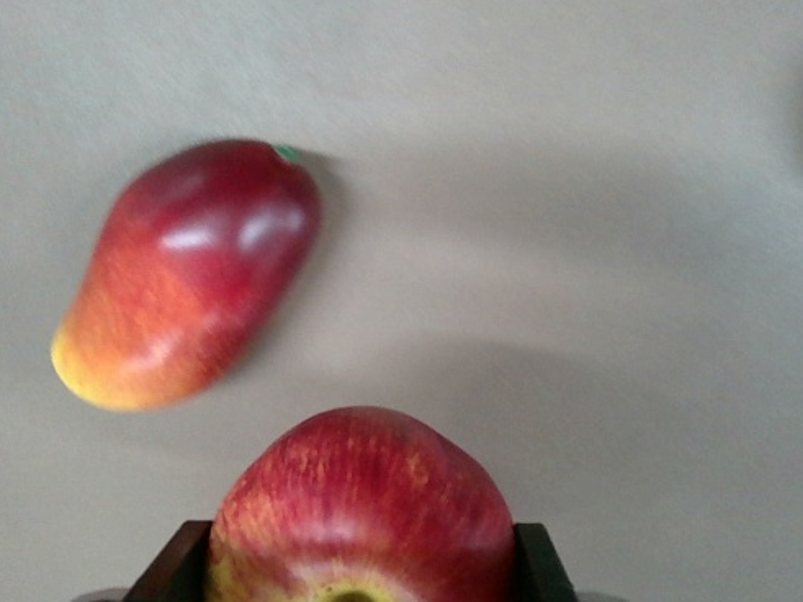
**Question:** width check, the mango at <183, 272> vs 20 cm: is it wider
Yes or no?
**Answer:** no

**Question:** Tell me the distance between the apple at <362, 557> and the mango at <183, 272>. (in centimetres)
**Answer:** about 12.2 cm

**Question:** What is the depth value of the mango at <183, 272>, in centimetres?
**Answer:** about 20.8 cm

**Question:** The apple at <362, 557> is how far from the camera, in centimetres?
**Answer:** about 12.7 cm

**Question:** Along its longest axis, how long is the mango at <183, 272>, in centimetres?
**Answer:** about 11.5 cm

